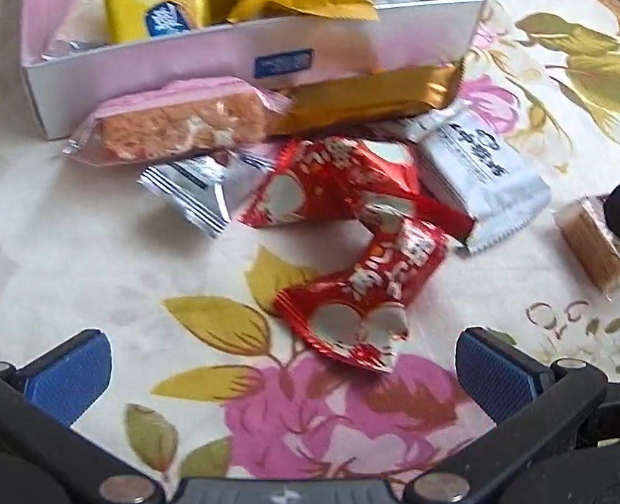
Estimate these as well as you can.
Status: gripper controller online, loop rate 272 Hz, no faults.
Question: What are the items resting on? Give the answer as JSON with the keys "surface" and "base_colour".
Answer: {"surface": "cloth", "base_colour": "white"}

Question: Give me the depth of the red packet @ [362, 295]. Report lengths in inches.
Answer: around 7.4 inches

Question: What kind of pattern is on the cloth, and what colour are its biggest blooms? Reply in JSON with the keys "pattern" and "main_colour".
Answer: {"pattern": "floral", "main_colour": "pink"}

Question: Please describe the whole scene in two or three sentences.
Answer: Several small wrapped items, which look like snacks, lie in a loose pile in front of an open pale pink box. Their wrappers are red, gold, silver, white and clear, and more packets sit inside the box. The two dark jaws of a gripper with blue pads reach in from the bottom corners.

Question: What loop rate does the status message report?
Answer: 272 Hz

